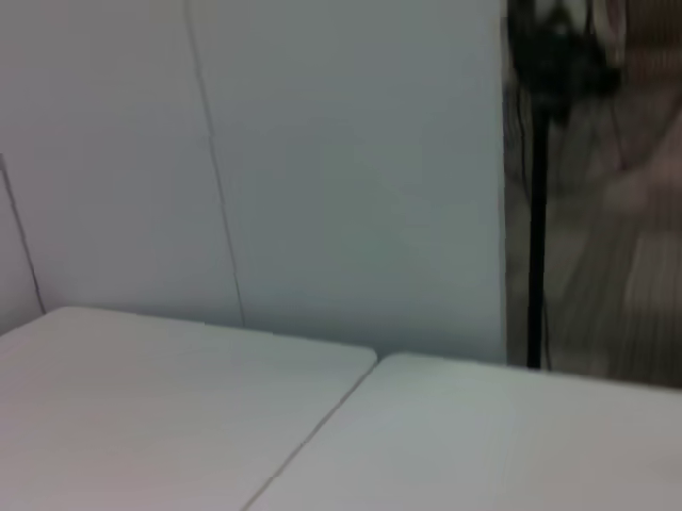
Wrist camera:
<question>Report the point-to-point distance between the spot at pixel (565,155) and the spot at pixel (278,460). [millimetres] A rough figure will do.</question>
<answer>2932</answer>
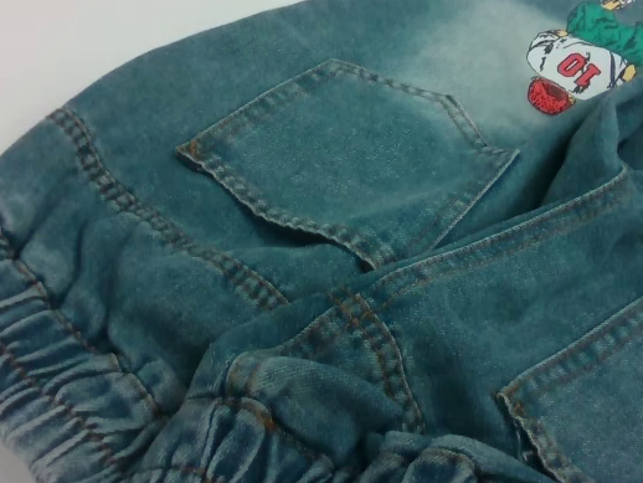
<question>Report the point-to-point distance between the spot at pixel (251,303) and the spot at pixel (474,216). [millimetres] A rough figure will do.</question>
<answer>106</answer>
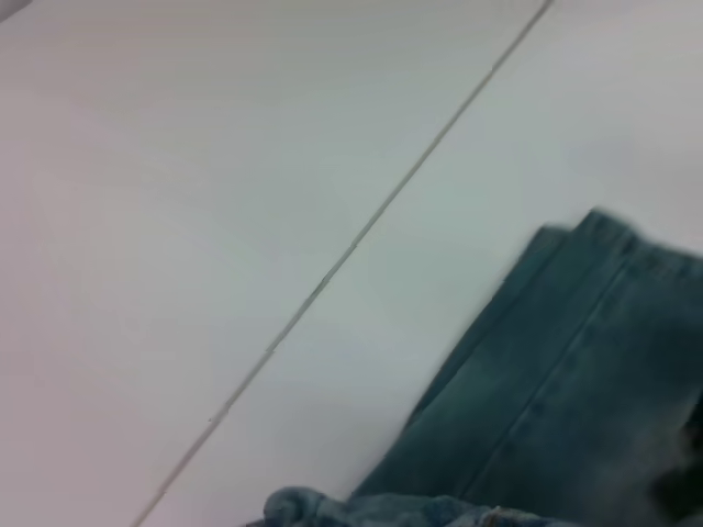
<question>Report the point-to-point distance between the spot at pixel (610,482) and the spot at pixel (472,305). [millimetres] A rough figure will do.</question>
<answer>135</answer>
